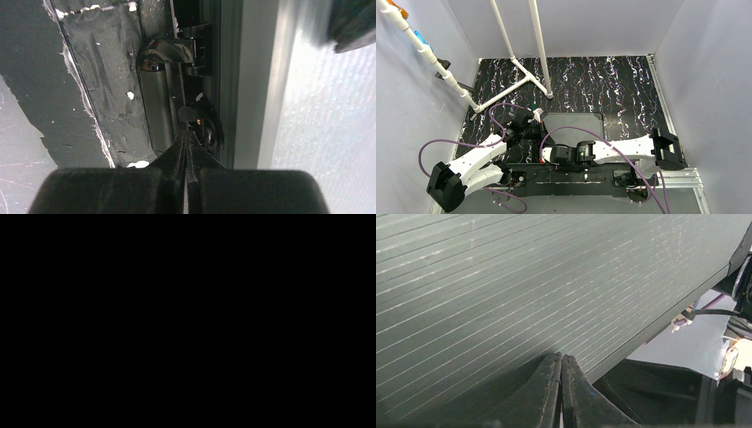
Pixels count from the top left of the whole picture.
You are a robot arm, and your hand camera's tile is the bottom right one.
sensor-to-point (x=466, y=265) distance:
10.9 centimetres
d(point (x=698, y=228), point (x=531, y=419)):
19.4 centimetres
distance camera to the ribbed grey lid at (x=493, y=239):
11.3 centimetres
point (x=698, y=228) vs point (x=531, y=419) depth delta:
15.0 centimetres
